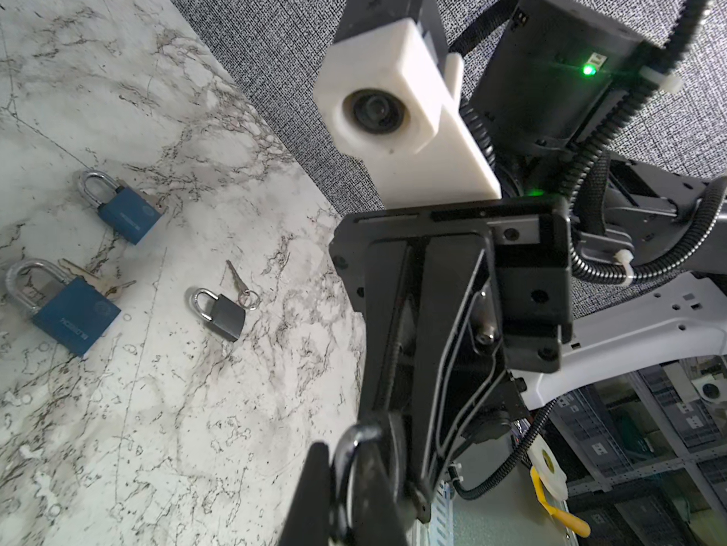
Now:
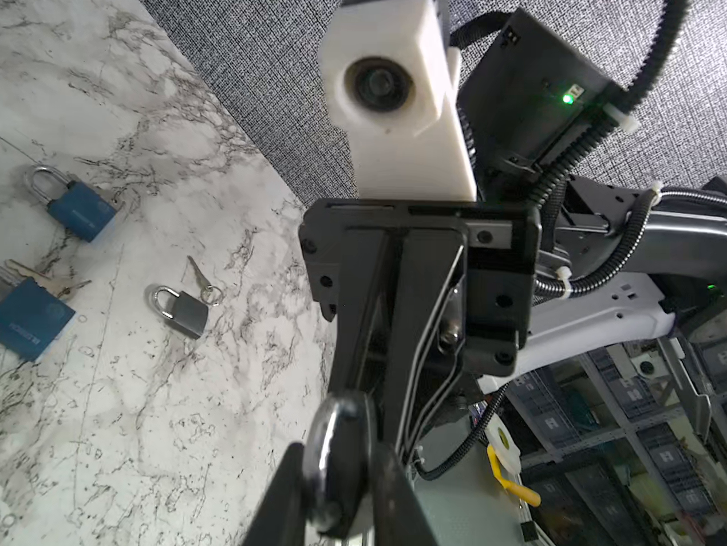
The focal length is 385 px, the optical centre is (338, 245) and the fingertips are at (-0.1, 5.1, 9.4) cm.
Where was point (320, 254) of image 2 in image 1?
[349, 269]
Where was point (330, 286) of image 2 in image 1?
[362, 297]
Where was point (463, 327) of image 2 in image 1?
[500, 326]
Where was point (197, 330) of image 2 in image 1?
[235, 333]
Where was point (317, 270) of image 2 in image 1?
[349, 282]
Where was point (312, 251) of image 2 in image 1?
[343, 266]
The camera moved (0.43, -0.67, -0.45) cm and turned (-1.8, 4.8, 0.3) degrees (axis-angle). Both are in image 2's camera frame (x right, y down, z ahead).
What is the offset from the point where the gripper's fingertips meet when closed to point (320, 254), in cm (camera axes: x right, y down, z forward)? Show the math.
In image 1: (349, 269)
Lens distortion: small
Corrected for the turn = (349, 269) rotated by (1.8, -4.8, -0.3) degrees = (317, 257)
Disparity in x = 317 - 320 = -3 px, too small to triangulate
Estimated depth ~ 17.2 cm
Right of the camera = (x - centre x) * depth / focal length = (320 - 338) * 17.2 / 385 = -0.8 cm
Down from the camera = (y - centre y) * depth / focal length = (254 - 245) * 17.2 / 385 = 0.4 cm
From the fingertips = (right, down, depth) - fingertips = (-0.8, 0.4, 17.2) - (-0.1, 5.1, 9.4) = (-0.7, -4.7, 7.8) cm
Between the fingers? no
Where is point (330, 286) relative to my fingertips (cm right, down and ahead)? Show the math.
In image 1: (362, 297)
Lens distortion: small
Corrected for the turn = (362, 297) rotated by (1.8, -4.8, -0.3) degrees = (330, 285)
Disparity in y = 285 - 286 = -1 px, too small to triangulate
Estimated depth ~ 18.4 cm
Right of the camera ~ -0.4 cm
Down from the camera ~ 1.8 cm
From the fingertips = (right, down, depth) - fingertips = (-0.4, 1.8, 18.4) - (-0.1, 5.1, 9.4) = (-0.3, -3.3, 9.0) cm
Between the fingers? no
